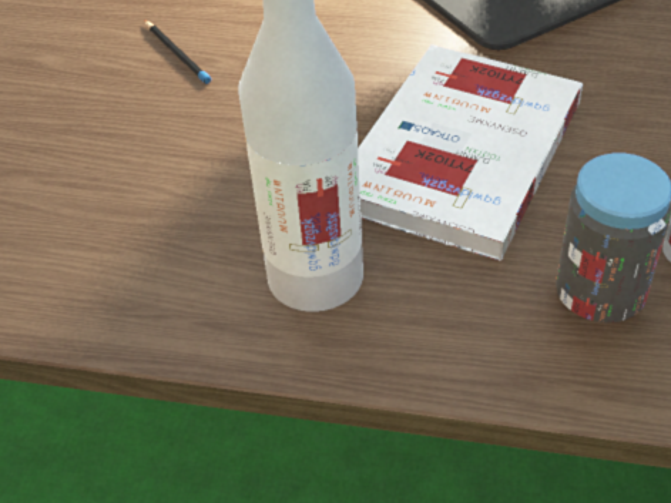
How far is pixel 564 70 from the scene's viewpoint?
3.134ft

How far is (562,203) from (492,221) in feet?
0.27

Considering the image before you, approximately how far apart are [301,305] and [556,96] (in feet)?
1.06

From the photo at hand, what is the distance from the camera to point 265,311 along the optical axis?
76.3 centimetres

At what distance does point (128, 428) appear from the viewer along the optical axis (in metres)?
1.58

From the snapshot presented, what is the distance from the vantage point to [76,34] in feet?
3.37

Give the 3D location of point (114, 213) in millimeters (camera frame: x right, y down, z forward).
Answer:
(-185, -32, 846)

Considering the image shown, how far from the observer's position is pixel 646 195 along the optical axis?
0.66 meters

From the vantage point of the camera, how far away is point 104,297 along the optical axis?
0.78 metres

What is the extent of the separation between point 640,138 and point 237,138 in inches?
14.48

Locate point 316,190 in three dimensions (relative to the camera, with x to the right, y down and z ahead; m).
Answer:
(-0.012, -0.041, 0.669)

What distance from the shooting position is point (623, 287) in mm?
700

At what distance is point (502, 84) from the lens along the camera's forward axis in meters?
0.91

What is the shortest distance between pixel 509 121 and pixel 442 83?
81mm

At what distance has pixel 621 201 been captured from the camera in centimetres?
66.1

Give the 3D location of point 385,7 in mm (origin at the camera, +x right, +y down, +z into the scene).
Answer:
(53, -257, 1041)
